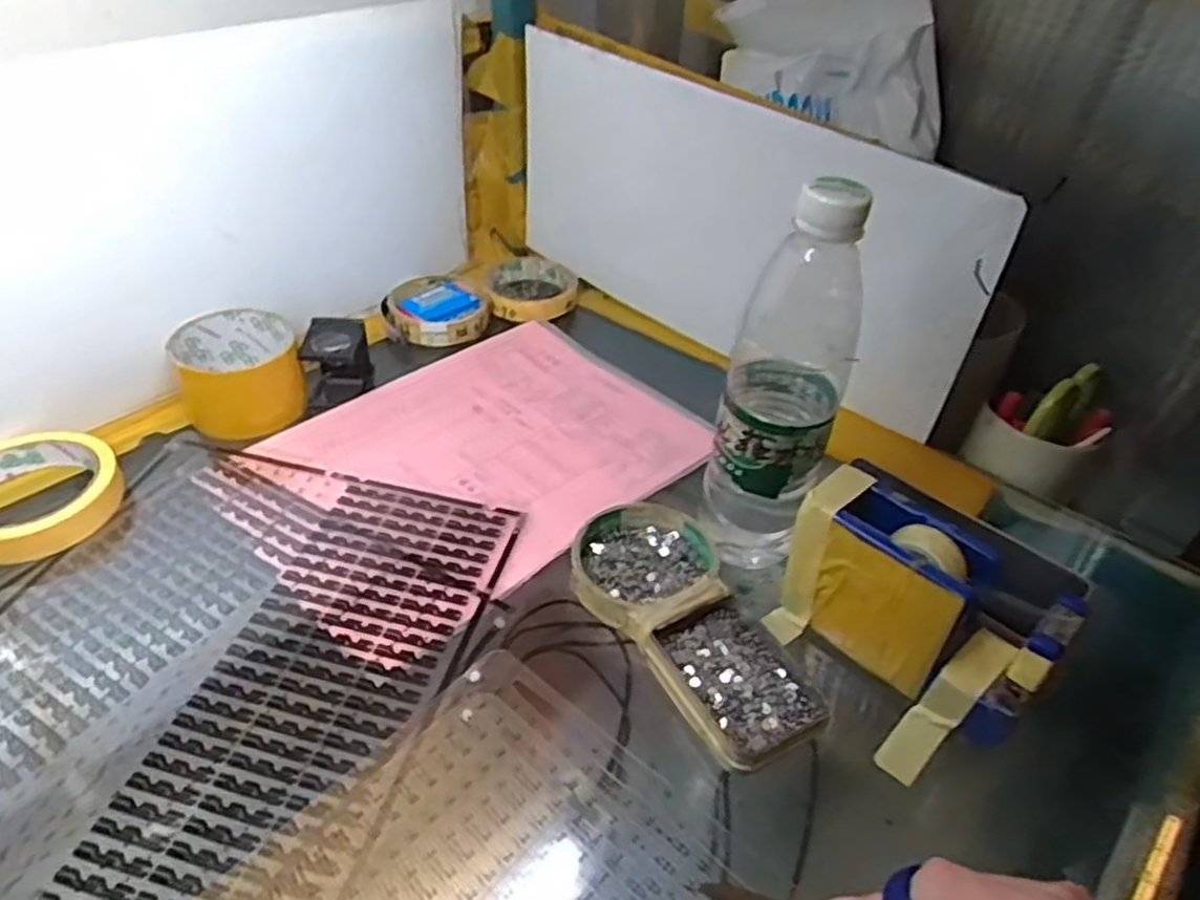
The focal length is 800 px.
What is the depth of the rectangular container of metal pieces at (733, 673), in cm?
40.7
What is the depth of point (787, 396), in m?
0.391
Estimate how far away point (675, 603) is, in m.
0.447
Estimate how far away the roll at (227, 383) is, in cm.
54.9
